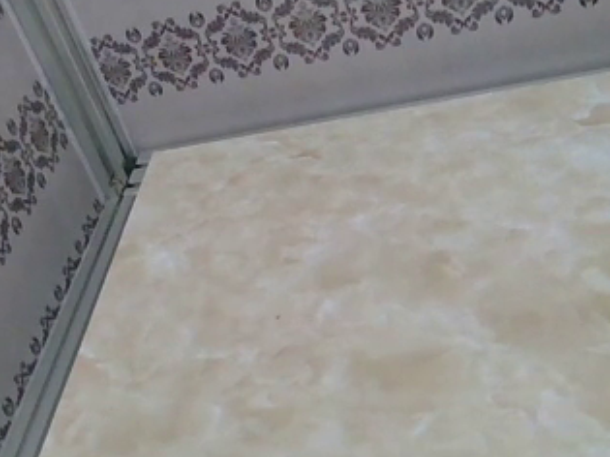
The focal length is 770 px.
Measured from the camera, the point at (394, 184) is 57.1 centimetres away.
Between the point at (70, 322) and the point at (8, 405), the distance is 7.8 centimetres.
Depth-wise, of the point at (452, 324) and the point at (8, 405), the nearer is the point at (452, 324).
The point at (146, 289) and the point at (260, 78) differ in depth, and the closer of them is the point at (146, 289).
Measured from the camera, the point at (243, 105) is 69.6 centimetres away.
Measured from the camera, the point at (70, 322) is 57.7 centimetres away.
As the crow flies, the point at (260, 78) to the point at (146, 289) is 23.2 centimetres.
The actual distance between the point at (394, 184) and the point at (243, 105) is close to 19.0 centimetres.
